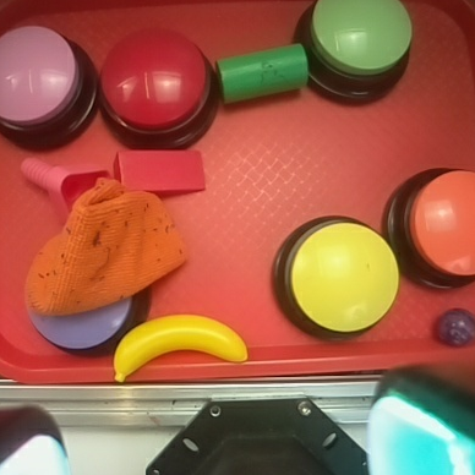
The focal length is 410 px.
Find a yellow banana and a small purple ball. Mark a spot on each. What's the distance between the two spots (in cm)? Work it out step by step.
Yellow banana: pixel (180, 342), depth ≈ 27.4 cm
Small purple ball: pixel (456, 326), depth ≈ 28.0 cm
Offset across the image ≈ 19.4 cm
Depth offset = 28.0 − 27.4 = 0.6 cm
Distance = √(offset across the image² + depth offset²) = √(19.4² + 0.6²) = 19.4 cm
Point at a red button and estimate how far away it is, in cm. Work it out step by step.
Pixel: (157, 83)
Opposite edges: (100, 82), (209, 82)
Size in pixels = 209 − 100 = 109 px
Actual size ≈ 7.5 cm
Distance from the camera = focal length × actual size ÷ size in pixels = 410 × 7.5 ÷ 109 = 28.2 cm
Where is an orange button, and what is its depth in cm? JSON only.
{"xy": [458, 223], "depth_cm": 26.3}
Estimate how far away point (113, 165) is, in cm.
29.4
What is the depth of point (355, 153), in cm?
29.8
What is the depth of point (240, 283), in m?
0.291
